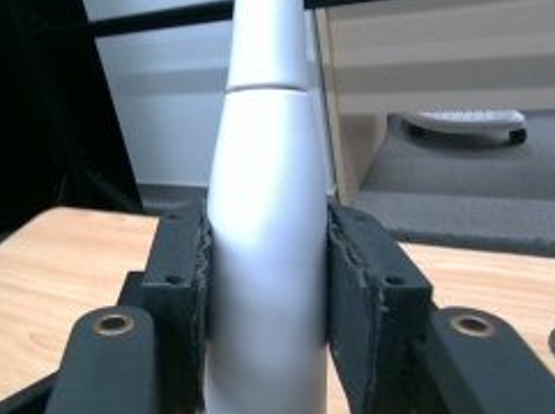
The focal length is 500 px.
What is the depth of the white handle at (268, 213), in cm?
9.4
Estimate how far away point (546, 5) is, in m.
1.057
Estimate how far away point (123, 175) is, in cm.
150.8
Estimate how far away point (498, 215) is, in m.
1.369
